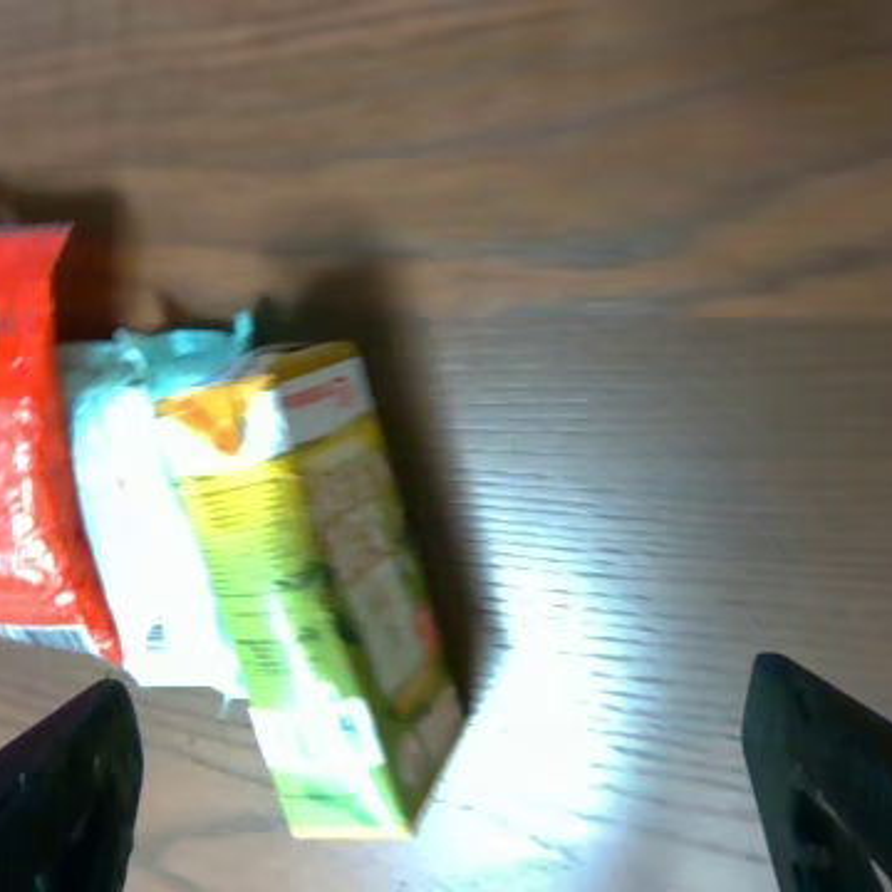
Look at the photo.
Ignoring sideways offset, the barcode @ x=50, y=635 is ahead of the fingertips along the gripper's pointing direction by 160 millimetres.
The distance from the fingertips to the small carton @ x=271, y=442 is 118 millimetres.
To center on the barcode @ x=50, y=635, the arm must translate left.
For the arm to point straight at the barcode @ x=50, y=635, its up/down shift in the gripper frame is 111 millimetres down.
